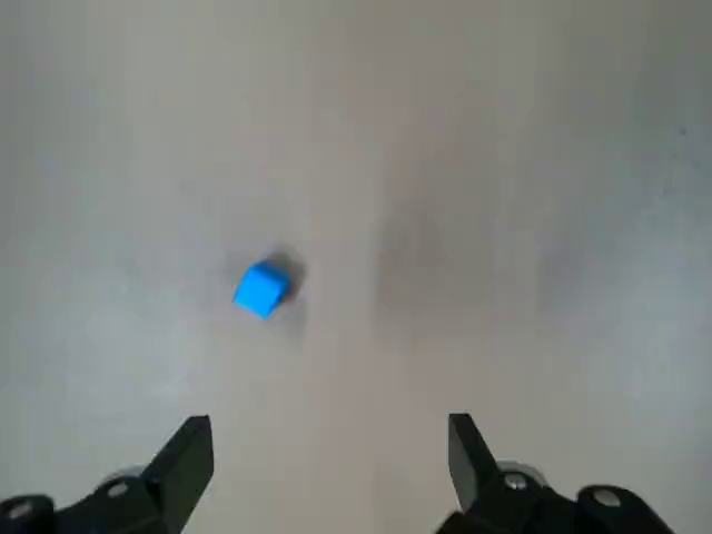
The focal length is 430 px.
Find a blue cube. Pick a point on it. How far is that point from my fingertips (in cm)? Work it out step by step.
Where the fingertips would meet: pixel (333, 419), depth ≈ 15.6 cm
Blue cube: pixel (263, 288), depth ≈ 21.7 cm
Ahead = object depth - fingertip depth = 21.7 - 15.6 = 6.1 cm
Right of the fingertips ≈ -3.9 cm
Down from the fingertips ≈ -4.5 cm
Straight-line distance = sqrt(ahead^2 + right^2 + down^2) = sqrt(6.1^2 + (-3.9)^2 + (-4.5)^2) = 8.5 cm
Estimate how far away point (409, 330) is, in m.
0.235
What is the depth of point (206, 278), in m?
0.235
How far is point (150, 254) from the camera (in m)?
0.234
